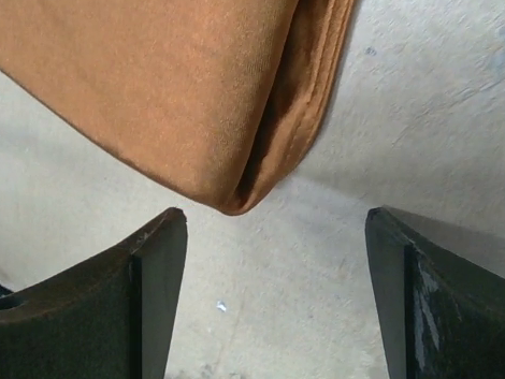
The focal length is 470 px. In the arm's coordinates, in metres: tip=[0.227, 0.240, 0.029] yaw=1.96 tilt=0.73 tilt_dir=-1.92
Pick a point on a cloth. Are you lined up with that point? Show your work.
Cloth: pixel (159, 12)
Where the gripper would land if lowered straight down: (306, 193)
Gap right in the picture ~ -0.052 m
Gap up in the picture ~ 0.059 m
Picture right, in the arm's axes = (cos(yaw), sin(yaw)) = (cos(1.96), sin(1.96)) = (-0.379, 0.925)
Picture up, in the arm's axes = (-sin(yaw), cos(yaw)) = (-0.925, -0.379)
Move = gap right * picture right + gap up * picture up = -0.052 * (-0.379, 0.925) + 0.059 * (-0.925, -0.379) = (-0.035, -0.070) m
New position = tip + move = (0.227, 0.240) + (-0.035, -0.070) = (0.192, 0.170) m
Distance to move = sqrt((-0.035)**2 + (-0.070)**2) = 0.078 m
Lined up (within 0.02 m)? 0.078 >= 0.02, so no
